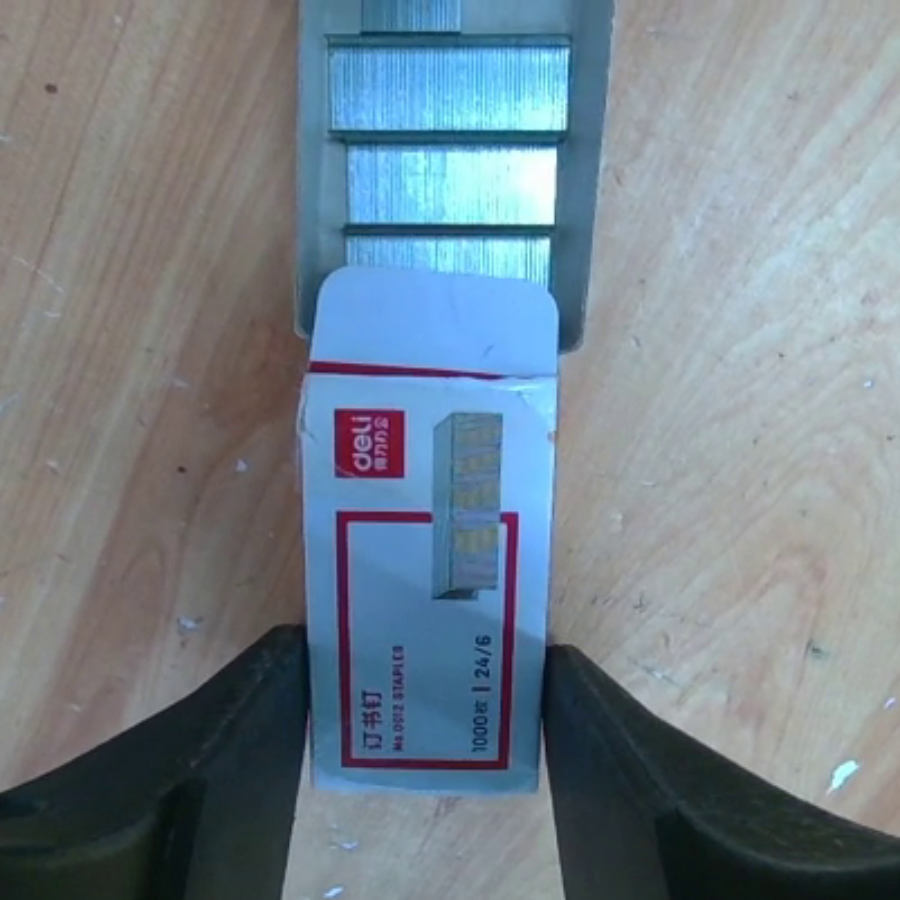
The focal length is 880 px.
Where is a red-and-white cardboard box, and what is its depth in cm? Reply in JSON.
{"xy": [429, 391], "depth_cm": 12.4}
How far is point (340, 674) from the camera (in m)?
0.137
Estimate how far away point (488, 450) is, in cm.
12.6
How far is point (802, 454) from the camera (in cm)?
14.2
